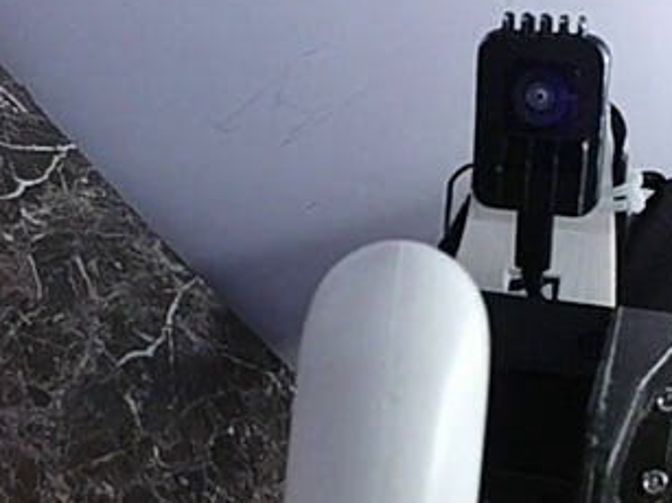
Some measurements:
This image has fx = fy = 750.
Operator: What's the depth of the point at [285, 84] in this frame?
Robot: 72.1 cm.
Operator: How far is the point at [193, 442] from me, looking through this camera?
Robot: 50.6 cm.
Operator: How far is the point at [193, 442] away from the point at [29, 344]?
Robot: 13.4 cm.
